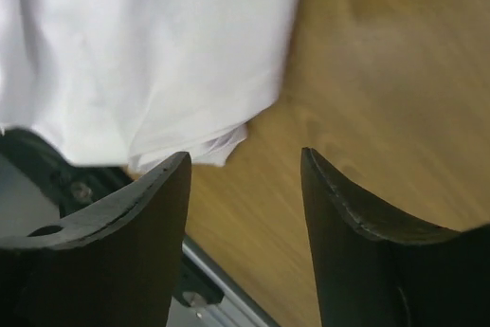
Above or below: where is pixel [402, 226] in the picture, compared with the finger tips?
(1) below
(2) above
(1)
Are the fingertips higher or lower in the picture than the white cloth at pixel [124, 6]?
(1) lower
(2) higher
(1)
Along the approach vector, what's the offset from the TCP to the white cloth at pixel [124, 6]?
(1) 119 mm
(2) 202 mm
(1)
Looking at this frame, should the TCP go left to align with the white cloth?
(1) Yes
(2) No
(1)
